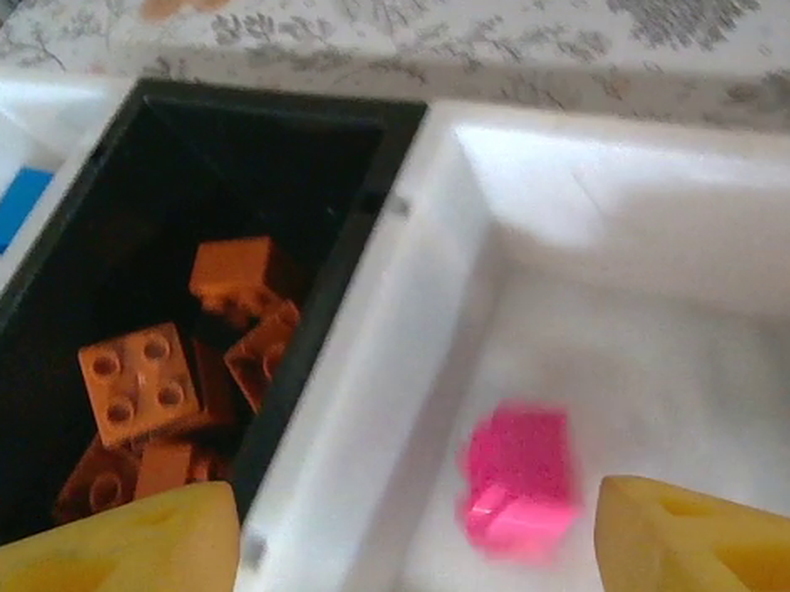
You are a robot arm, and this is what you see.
Looking at this photo directly, which side of the picture is the brown lego at column 254, row 359 on, right or left?

Left

Suppose the brown lego at column 254, row 359 is pushed on its right side, camera view. Does it slide toward the pink lego at column 522, row 505?

No

